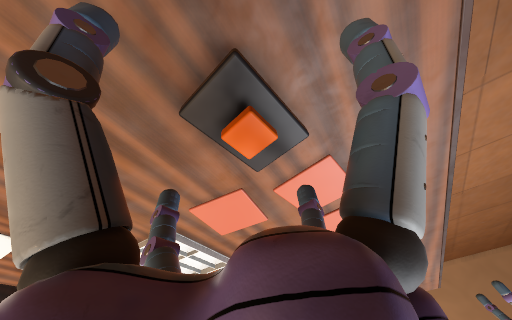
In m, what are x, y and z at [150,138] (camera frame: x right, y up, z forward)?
(-0.134, 0.027, 0.242)

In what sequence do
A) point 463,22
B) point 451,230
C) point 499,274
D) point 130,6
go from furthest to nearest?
1. point 499,274
2. point 451,230
3. point 463,22
4. point 130,6

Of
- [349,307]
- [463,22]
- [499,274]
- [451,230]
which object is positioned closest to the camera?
[349,307]

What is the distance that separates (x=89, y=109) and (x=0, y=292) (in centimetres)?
246.3

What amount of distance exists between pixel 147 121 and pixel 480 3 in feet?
4.650

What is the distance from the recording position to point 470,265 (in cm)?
293.2

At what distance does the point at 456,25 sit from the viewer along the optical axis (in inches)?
7.38

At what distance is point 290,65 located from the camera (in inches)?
7.82

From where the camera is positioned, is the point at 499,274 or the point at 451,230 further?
the point at 499,274

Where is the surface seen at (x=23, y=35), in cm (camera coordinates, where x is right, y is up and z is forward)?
(-20.1, 10.8, 16.4)

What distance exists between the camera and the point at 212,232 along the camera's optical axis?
40.4 cm

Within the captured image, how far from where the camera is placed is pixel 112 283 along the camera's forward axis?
39 millimetres

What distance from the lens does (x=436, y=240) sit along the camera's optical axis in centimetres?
53.3

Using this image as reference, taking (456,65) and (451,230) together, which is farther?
(451,230)

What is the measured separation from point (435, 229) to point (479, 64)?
3.699ft

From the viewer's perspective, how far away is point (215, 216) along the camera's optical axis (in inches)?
14.01

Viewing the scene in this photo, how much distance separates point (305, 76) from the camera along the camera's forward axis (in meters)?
0.207

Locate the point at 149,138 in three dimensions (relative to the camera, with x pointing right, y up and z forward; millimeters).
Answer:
(-135, 27, 242)

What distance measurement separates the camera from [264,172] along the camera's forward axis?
0.299 m

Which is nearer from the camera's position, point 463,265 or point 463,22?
point 463,22

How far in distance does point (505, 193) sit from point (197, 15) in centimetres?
308.2

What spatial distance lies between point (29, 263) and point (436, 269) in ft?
3.483

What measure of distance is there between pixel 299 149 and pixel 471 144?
189.0 centimetres
